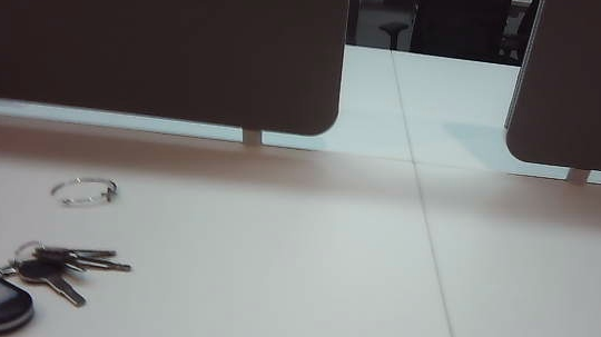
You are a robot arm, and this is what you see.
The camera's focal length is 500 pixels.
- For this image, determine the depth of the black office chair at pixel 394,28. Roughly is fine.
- 2.46m.
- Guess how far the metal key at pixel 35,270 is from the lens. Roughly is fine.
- 0.36m.
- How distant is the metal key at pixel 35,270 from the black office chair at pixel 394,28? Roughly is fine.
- 2.39m.
